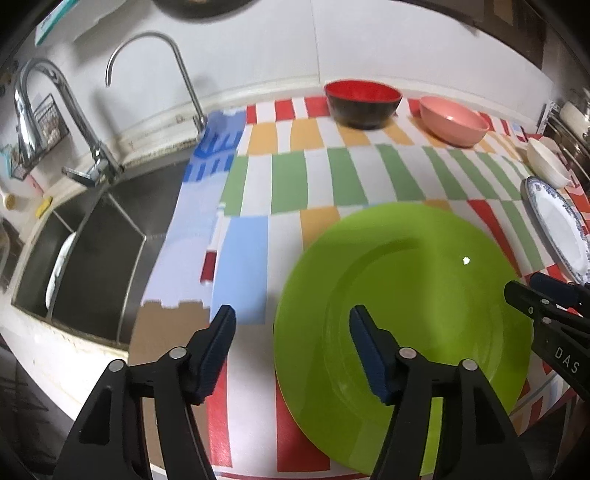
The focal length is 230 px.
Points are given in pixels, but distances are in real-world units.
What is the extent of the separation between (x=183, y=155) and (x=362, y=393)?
425 millimetres

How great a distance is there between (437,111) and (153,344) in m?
0.495

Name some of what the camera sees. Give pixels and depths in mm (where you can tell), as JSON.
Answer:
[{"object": "steel sink", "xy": [92, 251]}, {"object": "large green plate", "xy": [405, 295], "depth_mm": 148}]

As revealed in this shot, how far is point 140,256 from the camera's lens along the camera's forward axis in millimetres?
467

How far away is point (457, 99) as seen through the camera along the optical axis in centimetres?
30.3

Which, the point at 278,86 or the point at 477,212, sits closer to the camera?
the point at 477,212

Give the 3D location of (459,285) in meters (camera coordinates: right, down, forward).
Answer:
(0.132, 0.027, 0.142)

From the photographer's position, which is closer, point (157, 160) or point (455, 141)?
point (455, 141)

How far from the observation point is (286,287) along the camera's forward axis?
0.485 feet

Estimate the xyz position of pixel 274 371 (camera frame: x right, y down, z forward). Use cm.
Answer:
(-1.2, 8.0, 13.5)

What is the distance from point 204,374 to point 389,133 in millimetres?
345

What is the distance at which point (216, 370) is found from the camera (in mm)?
79

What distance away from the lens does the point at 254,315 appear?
0.522ft

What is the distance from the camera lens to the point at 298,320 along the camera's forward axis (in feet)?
0.449

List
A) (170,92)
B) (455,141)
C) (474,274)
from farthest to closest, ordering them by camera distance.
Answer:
(170,92)
(455,141)
(474,274)

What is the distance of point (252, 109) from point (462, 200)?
352 millimetres

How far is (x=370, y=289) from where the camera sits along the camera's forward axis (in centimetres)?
15.3

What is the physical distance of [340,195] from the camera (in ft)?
0.705
